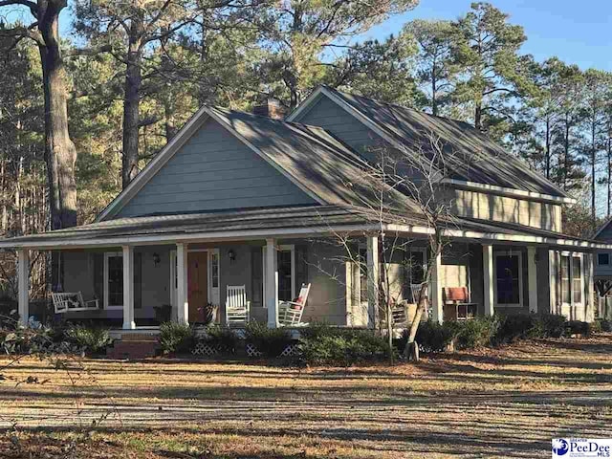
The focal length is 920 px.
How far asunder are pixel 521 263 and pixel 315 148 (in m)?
7.37

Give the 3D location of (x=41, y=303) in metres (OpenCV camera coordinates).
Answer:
(-7.50, 2.10, 25.98)

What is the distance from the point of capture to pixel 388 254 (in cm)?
2258

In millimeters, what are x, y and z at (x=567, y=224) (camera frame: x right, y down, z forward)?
(17821, -358, 62406)

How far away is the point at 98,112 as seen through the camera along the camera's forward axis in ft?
118

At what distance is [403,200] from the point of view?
23.3 meters

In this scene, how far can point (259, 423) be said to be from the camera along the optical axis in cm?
1052

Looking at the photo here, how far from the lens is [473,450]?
853 cm

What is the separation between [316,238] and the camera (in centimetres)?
2111

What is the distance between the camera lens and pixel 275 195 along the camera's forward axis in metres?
22.2

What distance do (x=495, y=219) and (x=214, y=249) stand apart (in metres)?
9.38

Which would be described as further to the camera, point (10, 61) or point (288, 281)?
point (10, 61)

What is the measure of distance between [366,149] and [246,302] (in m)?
6.09

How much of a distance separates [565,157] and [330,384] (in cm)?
4905

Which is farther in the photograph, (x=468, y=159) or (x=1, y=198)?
(x=1, y=198)

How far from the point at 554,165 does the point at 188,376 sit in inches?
1929

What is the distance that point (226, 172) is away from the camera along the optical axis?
76.2ft

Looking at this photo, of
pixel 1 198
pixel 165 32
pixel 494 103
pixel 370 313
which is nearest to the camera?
pixel 370 313

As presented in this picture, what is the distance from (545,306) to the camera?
27688 mm

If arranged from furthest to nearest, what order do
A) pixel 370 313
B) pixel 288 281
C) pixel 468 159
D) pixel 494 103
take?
pixel 494 103 > pixel 468 159 > pixel 288 281 > pixel 370 313

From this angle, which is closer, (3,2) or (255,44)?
(3,2)

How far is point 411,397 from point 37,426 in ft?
17.5

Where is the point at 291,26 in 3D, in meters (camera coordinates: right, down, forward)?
(-0.65, -8.89, 40.06)
